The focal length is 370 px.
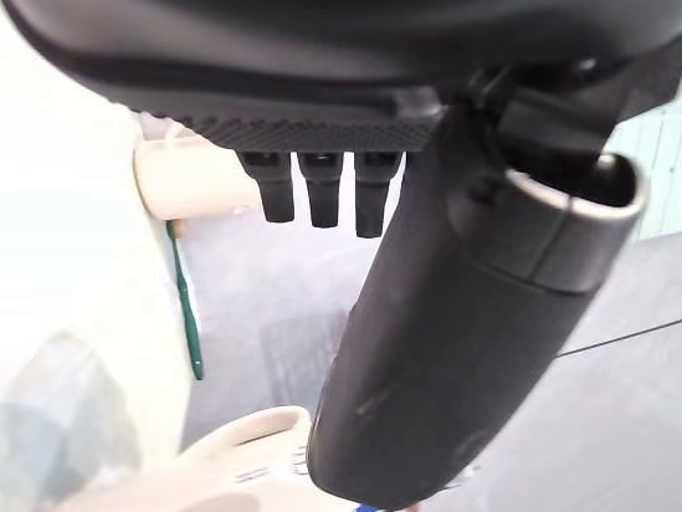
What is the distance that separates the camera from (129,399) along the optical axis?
27.4 cm

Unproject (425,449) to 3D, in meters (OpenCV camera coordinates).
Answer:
(0.018, 0.042, 0.080)

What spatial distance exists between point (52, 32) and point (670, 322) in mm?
1058

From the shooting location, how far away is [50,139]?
0.256 metres

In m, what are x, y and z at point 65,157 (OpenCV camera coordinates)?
(-0.187, -0.067, 0.266)

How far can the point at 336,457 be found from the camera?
94 mm

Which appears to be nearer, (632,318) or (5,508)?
(5,508)

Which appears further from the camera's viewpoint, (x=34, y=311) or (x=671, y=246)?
(x=671, y=246)

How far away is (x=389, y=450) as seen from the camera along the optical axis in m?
0.083

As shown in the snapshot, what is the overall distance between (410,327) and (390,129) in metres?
0.034

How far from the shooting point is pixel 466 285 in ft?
0.191

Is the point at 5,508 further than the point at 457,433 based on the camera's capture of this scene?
Yes

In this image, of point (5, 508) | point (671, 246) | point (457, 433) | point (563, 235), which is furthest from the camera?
point (671, 246)

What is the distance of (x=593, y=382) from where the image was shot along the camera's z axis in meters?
0.758

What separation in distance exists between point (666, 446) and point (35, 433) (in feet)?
4.040

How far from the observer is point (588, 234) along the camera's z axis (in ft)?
0.166

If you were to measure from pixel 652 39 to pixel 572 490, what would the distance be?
3.565ft

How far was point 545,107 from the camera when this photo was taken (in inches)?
1.92

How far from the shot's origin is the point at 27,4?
4.7 cm

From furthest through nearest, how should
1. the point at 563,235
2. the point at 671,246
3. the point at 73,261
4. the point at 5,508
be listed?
1. the point at 671,246
2. the point at 73,261
3. the point at 5,508
4. the point at 563,235

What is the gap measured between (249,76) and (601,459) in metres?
1.100

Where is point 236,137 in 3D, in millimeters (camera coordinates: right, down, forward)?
(-18, -21, 69)

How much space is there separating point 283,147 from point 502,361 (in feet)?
0.190
